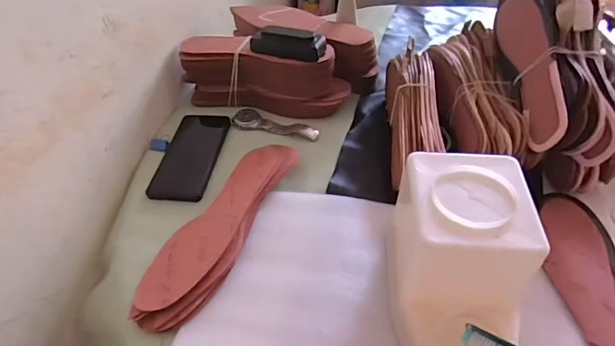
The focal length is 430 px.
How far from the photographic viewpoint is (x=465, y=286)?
0.344 meters

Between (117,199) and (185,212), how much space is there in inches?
4.74

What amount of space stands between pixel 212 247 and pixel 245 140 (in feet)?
0.693

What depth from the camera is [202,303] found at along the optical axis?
42.2 centimetres

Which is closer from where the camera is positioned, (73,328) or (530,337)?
(530,337)

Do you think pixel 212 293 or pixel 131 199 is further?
pixel 131 199

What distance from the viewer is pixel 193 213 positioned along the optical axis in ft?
1.736

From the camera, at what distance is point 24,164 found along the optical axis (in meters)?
0.422

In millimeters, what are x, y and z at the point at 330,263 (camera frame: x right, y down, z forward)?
(23, 96, 445)

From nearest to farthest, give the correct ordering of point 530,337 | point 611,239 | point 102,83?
point 530,337
point 611,239
point 102,83

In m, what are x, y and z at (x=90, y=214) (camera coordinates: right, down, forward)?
(-0.279, 0.053, 0.530)

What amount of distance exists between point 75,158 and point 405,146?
0.391 metres

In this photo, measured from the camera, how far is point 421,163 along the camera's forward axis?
0.393 metres

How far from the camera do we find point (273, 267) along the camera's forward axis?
0.451m

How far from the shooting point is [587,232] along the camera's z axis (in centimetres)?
46.7

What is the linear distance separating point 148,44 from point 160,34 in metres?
0.033

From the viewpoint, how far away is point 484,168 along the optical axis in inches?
15.04

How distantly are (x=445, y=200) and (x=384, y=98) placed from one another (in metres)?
0.342

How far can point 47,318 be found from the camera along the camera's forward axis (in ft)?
1.587

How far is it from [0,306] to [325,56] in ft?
1.619

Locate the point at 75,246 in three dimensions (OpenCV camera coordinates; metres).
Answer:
(-0.290, 0.092, 0.511)

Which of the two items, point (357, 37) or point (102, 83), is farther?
point (357, 37)

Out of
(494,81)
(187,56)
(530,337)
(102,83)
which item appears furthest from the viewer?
(187,56)
